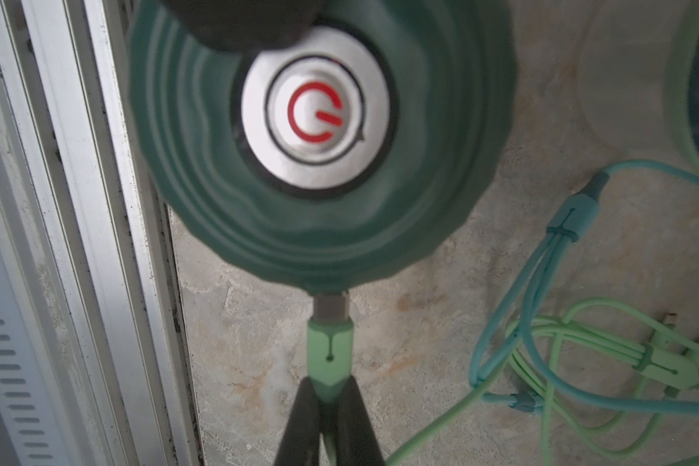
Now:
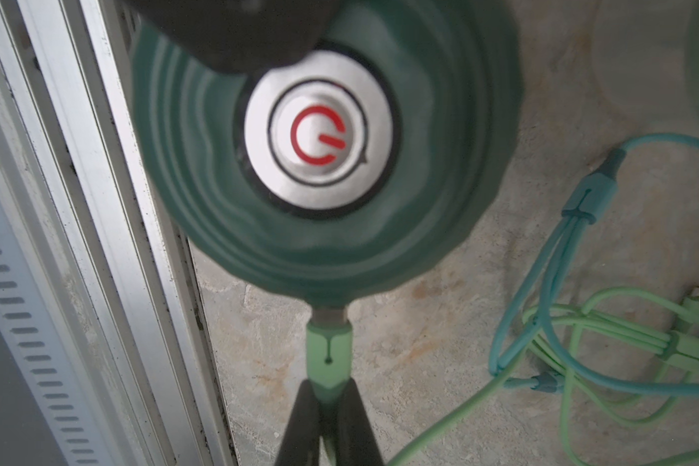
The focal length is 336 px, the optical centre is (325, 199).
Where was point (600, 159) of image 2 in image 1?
[582, 182]
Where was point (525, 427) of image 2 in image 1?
[500, 449]
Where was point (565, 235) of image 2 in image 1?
[547, 254]
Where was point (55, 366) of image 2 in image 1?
[19, 362]
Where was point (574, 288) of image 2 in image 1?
[554, 306]
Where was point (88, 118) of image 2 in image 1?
[79, 105]
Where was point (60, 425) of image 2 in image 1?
[19, 426]
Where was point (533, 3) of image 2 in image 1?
[525, 29]
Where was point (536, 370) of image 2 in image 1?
[515, 389]
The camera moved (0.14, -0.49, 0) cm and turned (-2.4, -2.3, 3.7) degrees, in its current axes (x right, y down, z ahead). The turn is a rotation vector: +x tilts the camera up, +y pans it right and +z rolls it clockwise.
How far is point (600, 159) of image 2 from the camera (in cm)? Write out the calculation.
Same point in image 1: (582, 182)
Lens distortion: small
Without the rotation = (582, 182) rotated by (2.4, 2.3, -3.7) degrees = (603, 149)
Parallax in y = 149 - 159 = -10 px
Pixels from centre = 149 - 199 = -50 px
Depth = (focal length * move down - pixels from centre * move ahead) / parallax = (336 * (-0.49) - (-50) * 0) / (-10) = (-164.64 - 0) / (-10) = -164.64 / (-10) = 16.5 cm
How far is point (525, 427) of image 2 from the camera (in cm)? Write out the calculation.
Same point in image 1: (500, 449)
Lens distortion: small, but non-square pixels can throw off triangulation
Estimated depth: about 23.3 cm
